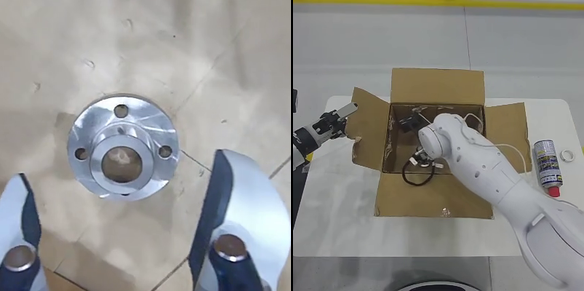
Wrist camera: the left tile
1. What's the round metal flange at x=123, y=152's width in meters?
0.057
